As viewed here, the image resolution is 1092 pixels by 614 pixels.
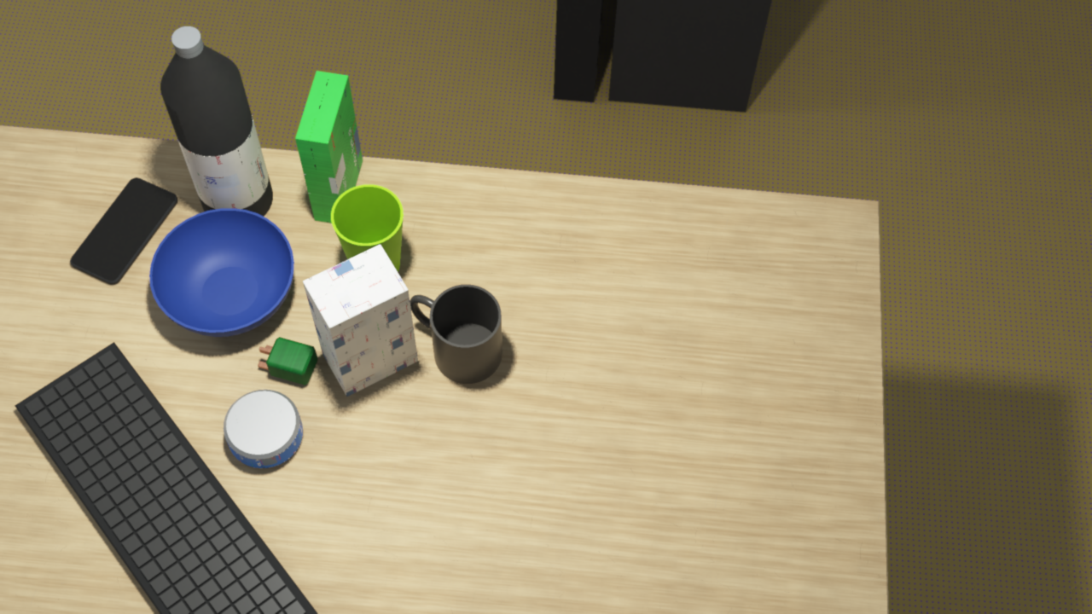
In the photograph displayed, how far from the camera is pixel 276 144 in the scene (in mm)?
2867

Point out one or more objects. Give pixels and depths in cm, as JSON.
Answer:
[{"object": "can", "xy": [263, 428], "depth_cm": 158.5}, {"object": "cup", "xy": [368, 221], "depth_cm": 169.7}]

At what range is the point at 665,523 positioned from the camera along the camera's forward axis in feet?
5.174

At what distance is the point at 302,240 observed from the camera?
174.3cm

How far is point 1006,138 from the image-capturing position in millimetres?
2904

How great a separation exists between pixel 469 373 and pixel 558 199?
275mm

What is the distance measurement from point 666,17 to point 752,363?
1.182 metres

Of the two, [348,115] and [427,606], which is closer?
[427,606]

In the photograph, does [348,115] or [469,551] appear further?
[348,115]

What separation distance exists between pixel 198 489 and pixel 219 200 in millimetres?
351

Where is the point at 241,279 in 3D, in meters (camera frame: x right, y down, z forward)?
(-0.365, -0.033, 1.710)

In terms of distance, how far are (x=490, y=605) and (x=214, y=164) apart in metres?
0.587

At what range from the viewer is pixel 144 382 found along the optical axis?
1635 mm

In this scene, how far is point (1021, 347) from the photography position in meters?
2.676

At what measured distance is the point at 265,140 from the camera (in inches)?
113.05

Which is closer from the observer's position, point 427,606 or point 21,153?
point 427,606

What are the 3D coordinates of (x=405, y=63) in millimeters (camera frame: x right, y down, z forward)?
(-292, -507, 2969)

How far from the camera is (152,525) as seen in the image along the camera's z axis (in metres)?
1.551
